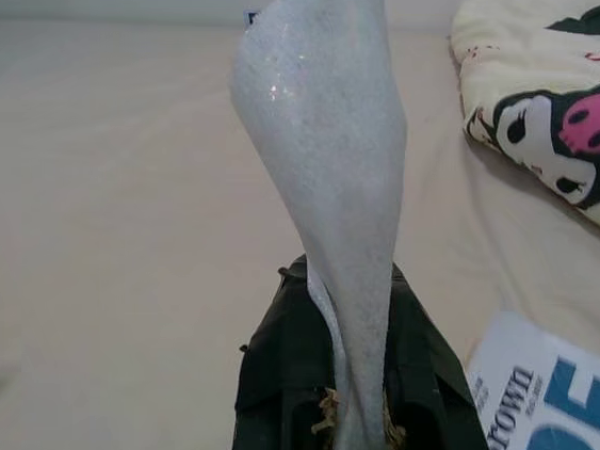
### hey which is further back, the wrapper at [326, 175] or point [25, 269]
point [25, 269]

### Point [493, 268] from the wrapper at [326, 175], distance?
282 mm

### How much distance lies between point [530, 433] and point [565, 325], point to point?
100 mm

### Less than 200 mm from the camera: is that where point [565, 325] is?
no

